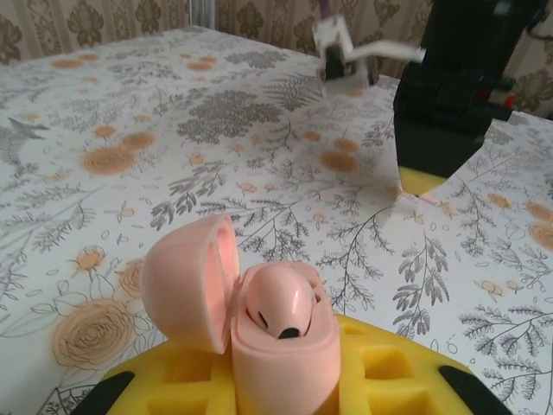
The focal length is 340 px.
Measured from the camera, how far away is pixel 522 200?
13.23 inches

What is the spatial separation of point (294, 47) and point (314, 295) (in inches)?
29.35

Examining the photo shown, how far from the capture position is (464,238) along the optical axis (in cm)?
27.9

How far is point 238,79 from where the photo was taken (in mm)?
502

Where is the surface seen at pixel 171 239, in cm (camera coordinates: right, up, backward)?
(-2.1, -0.6, -6.4)

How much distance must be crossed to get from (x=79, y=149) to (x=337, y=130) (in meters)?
0.277

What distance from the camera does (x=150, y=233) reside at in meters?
0.241

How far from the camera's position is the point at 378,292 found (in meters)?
0.224

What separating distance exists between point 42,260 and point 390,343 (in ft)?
0.732

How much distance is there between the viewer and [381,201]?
0.305m

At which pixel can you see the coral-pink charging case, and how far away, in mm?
[280, 349], 54 mm

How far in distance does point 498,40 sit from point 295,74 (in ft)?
1.262

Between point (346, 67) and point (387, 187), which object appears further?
point (387, 187)

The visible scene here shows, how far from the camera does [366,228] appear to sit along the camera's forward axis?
27.3 centimetres

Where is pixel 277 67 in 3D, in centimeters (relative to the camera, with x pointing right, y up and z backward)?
(-0.3, 23.9, -57.0)

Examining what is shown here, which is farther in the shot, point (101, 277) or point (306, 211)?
point (306, 211)

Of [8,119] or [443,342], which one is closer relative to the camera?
[443,342]

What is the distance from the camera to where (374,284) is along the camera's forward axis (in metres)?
0.229
